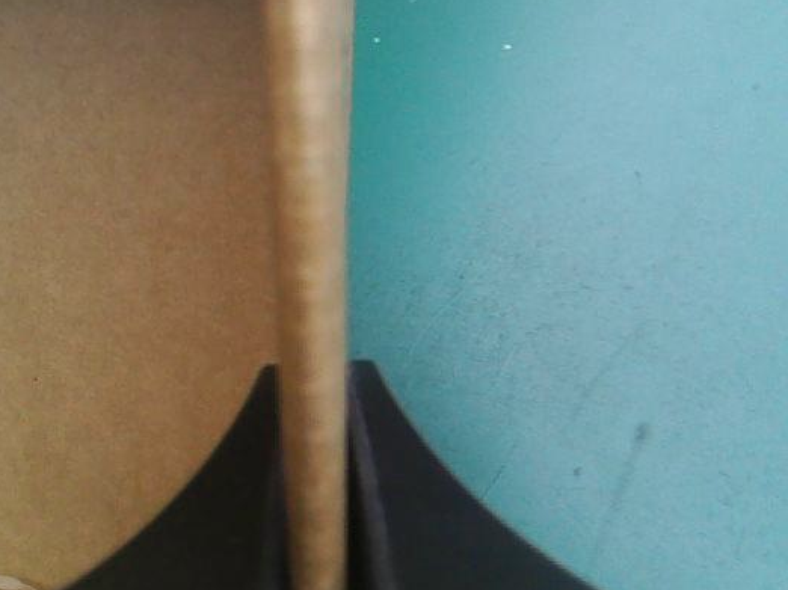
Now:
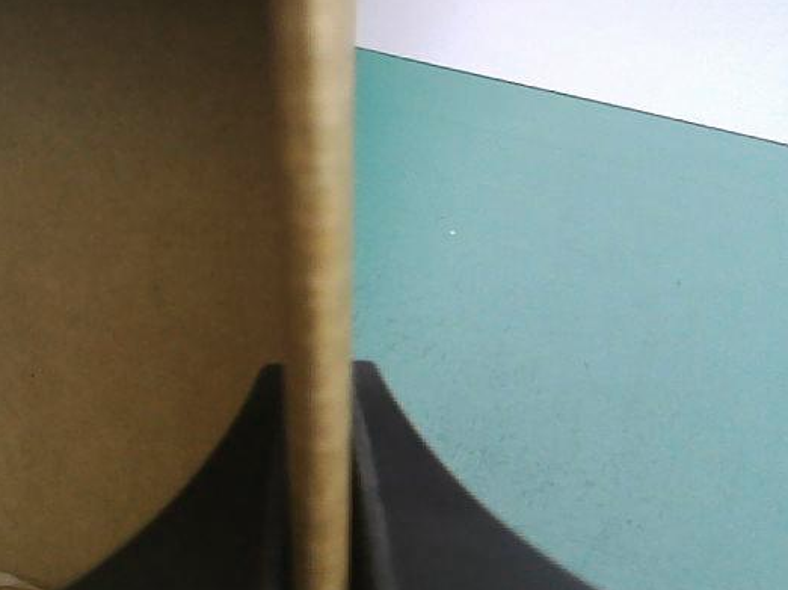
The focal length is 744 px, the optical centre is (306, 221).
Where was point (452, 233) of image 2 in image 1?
[509, 48]
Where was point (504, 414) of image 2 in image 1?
[543, 224]
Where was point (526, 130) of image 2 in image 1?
out of view
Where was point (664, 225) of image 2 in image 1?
[753, 26]
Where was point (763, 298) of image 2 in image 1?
out of view
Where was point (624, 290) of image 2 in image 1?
[694, 98]
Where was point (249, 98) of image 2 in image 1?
out of view
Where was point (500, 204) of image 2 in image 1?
[566, 15]
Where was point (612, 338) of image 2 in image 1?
[671, 148]
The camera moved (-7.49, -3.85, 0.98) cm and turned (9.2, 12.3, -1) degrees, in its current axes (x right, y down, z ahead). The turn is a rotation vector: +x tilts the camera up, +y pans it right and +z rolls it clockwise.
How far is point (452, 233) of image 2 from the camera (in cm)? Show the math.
In image 1: (509, 48)
Lens distortion: small
Without the rotation = (509, 48) rotated by (-9.2, -12.3, 1) degrees = (343, 176)
Disparity in x = 343 - 452 = -109 px
Pixels from centre = 343 - 306 = 37 px
Depth = (focal length * move right - pixels from centre * move ahead) / disparity = (744 * (-7.49) - 37 * 0.98) / (-109) = (-5572.56 - 36.26) / (-109) = -5608.82 / (-109) = 51.5 cm
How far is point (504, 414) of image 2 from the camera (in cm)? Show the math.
In image 1: (543, 224)
Lens distortion: small
Without the rotation = (543, 224) rotated by (-9.2, -12.3, 1) degrees = (377, 345)
Disparity in x = 377 - 504 = -127 px
Pixels from centre = 377 - 306 = 71 px
Depth = (focal length * move right - pixels from centre * move ahead) / disparity = (744 * (-7.49) - 71 * 0.98) / (-127) = (-5572.56 - 69.58) / (-127) = -5642.14 / (-127) = 44.4 cm
